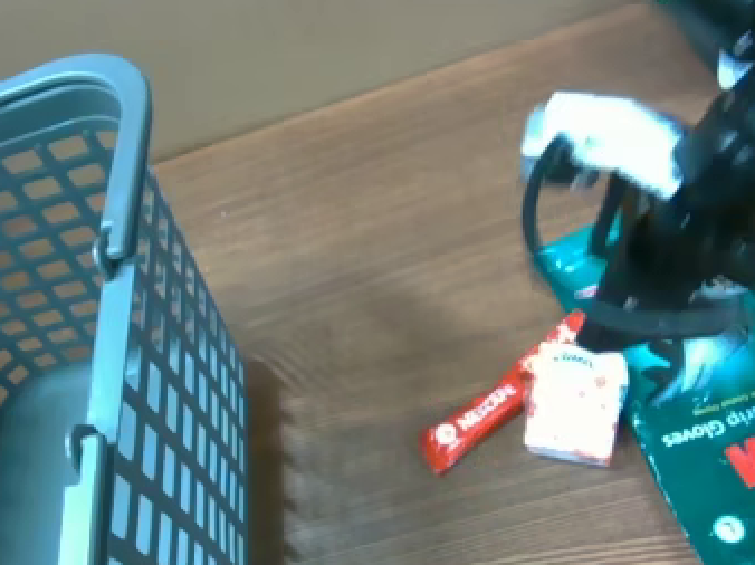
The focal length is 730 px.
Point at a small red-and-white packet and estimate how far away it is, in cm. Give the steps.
Position in the image: (579, 382)
Edges: (531, 397), (619, 411)
Span in the image = sqrt((619 - 531)**2 + (411 - 397)**2) = 89 px
Actual span ~ 5.5 cm
Distance = focal length * actual span / span in the image = 730 * 5.5 / 89 = 45.1 cm
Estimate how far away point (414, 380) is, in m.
0.56
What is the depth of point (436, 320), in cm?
58.0
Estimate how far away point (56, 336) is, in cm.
62.9
